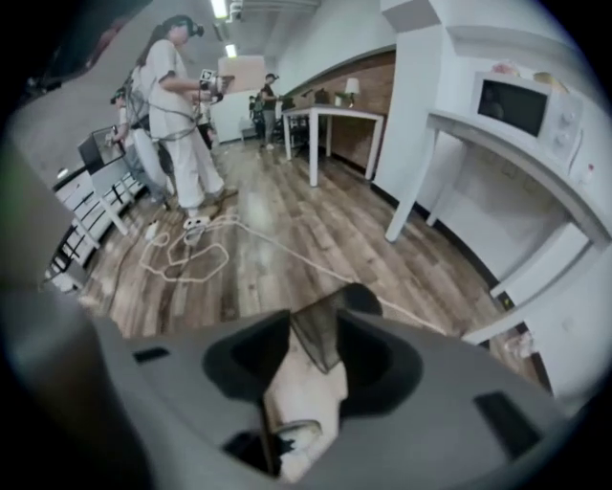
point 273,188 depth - 144.2 centimetres
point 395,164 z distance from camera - 103.7 centimetres
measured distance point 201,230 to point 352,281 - 111.4 centimetres
